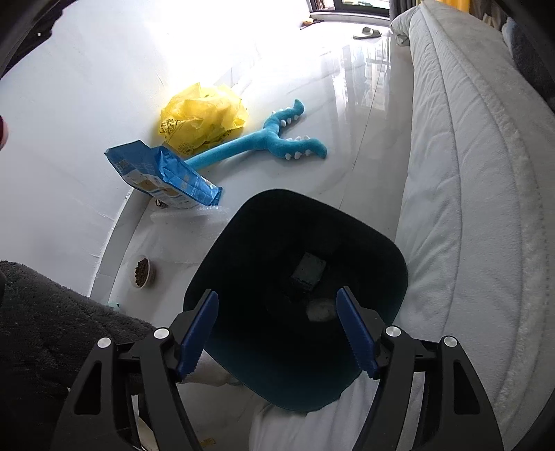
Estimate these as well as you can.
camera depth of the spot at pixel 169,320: 0.554m.
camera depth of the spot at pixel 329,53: 0.825m.
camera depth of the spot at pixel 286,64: 0.865m.
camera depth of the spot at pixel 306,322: 0.430m.
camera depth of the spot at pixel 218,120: 0.655m.
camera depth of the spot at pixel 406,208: 0.262m.
